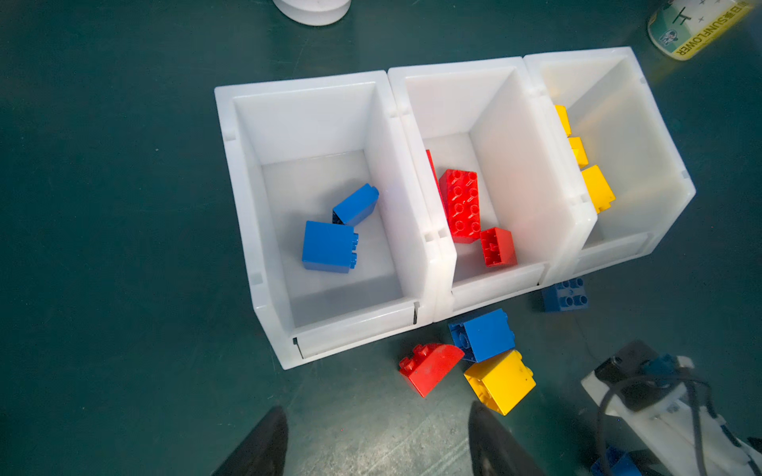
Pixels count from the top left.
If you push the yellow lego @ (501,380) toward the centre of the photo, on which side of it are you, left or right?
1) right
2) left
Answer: 1) right
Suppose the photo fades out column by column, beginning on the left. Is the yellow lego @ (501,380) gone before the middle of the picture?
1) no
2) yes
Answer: 1) no
